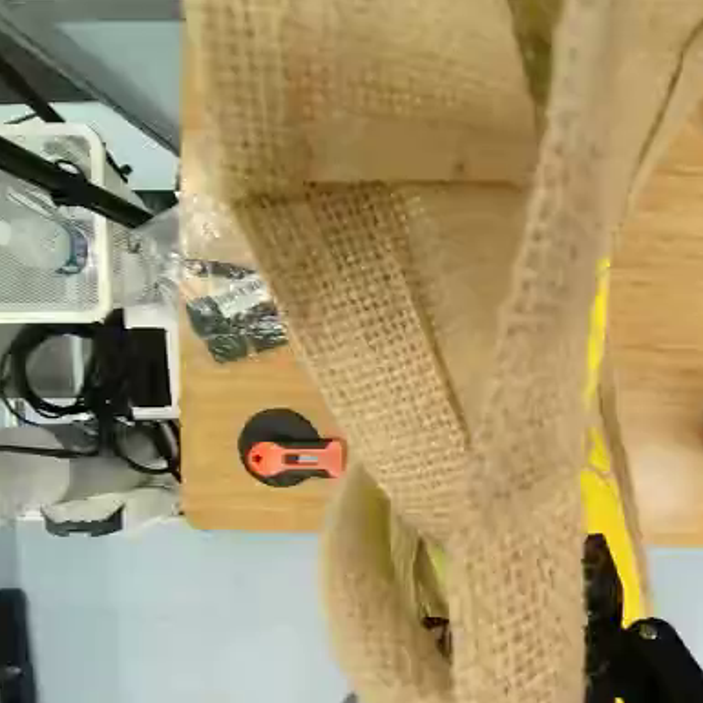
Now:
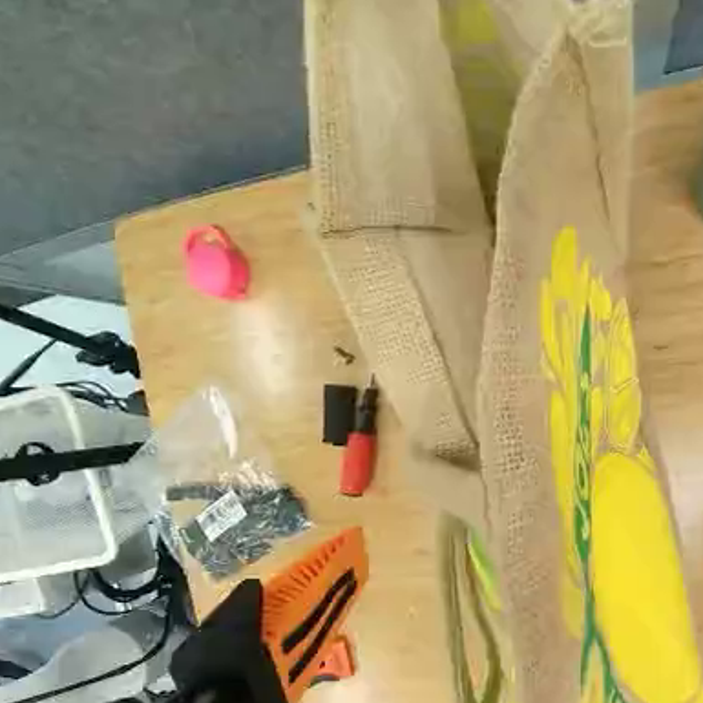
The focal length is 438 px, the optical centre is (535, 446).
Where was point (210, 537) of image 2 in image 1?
[226, 313]
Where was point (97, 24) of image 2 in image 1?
out of view
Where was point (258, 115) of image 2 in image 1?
out of view
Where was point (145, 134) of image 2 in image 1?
out of view
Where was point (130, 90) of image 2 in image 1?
out of view
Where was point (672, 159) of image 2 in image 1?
out of view
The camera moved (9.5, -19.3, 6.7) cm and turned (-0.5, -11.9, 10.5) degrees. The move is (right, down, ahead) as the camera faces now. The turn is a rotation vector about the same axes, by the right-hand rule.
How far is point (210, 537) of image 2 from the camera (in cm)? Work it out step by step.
Same point in image 1: (226, 313)
Lens distortion: small
Corrected for the turn = (226, 313) rotated by (0.5, 11.9, -10.5) degrees = (329, 369)
Disparity in y = 369 - 537 = -168 px
Pixels from centre = 369 - 446 = -77 px
Depth = (focal length * move down - pixels from centre * move ahead) / disparity = (438 * (-19.3) - (-77) * 6.7) / (-168) = (-8453.4 - (-515.9)) / (-168) = -7937.5 / (-168) = 47.2 cm
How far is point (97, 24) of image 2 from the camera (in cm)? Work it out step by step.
Same point in image 1: out of view, so can't triangulate
Depth ≈ 27.4 cm
